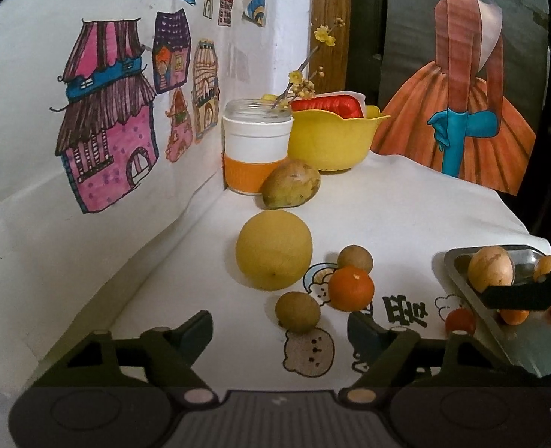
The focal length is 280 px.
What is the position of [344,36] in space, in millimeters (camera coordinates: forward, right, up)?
(445, 131, 373)

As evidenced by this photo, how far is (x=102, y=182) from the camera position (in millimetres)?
138

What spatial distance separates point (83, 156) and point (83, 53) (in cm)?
5.7

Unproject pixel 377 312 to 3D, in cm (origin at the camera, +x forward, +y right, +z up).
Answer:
(18.7, 7.5, -6.4)

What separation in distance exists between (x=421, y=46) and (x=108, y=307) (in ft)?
2.81

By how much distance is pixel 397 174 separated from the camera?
1.460 feet

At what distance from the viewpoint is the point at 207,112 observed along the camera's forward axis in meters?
0.26

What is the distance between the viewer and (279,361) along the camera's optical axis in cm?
15.1

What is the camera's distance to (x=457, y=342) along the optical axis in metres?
0.08

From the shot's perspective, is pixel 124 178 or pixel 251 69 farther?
pixel 251 69

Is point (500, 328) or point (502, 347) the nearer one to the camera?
point (502, 347)

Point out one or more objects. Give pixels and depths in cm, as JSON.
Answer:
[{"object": "small round brown fruit", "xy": [297, 311], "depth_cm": 16.3}]

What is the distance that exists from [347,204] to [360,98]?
0.16m

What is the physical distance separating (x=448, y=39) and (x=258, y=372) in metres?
0.88

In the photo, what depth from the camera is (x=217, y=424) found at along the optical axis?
1.79 inches

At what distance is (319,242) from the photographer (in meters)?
0.26

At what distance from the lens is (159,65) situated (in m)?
0.15

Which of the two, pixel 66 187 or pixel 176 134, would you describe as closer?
pixel 66 187
